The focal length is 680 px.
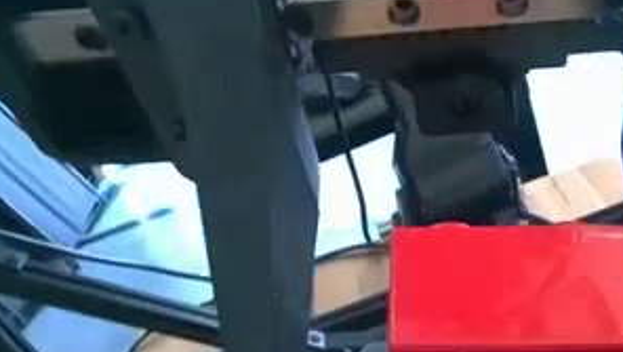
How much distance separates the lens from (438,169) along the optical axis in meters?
0.48

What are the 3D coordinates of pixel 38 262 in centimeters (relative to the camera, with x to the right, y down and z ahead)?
(-19.3, 6.4, 52.7)

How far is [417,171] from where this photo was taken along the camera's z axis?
0.47m

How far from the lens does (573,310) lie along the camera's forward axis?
0.08 metres

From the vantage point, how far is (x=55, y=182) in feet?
11.08

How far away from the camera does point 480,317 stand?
0.08m

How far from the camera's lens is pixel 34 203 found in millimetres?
3152

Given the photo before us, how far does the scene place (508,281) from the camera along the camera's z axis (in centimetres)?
8.1

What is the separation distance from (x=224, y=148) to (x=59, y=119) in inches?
2.23

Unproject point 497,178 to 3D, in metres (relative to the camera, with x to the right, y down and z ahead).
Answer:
(0.137, 0.001, 0.488)

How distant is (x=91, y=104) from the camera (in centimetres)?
14.7

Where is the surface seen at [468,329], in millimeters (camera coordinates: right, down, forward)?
(18, 18, 76)

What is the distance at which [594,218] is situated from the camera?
1.915ft

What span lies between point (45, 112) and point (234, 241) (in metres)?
0.06
